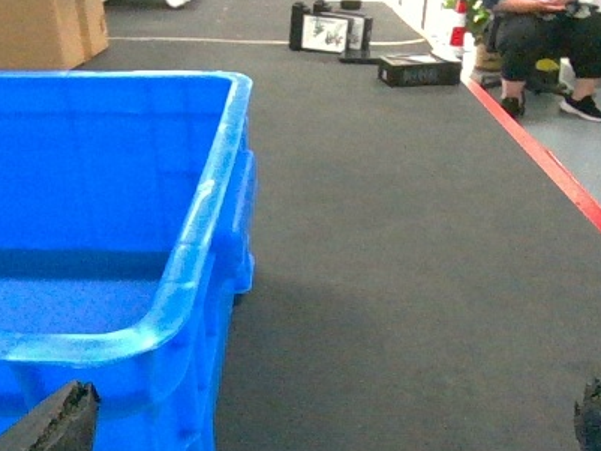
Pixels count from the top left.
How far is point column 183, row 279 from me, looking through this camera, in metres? About 0.227m from the camera.
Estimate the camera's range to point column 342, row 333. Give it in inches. Looks like 18.7in.
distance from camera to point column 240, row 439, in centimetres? Its depth is about 37.2cm.
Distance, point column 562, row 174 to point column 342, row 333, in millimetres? My estimate is 462mm.
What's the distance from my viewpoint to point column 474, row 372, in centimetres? Roughly 43.9cm from the viewpoint.
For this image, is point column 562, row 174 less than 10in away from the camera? No
